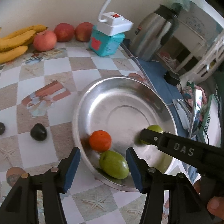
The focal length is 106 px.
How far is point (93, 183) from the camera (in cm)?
15.6
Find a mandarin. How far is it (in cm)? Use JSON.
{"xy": [100, 141], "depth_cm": 15.7}
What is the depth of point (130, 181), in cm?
16.1
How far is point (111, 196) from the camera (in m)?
0.154
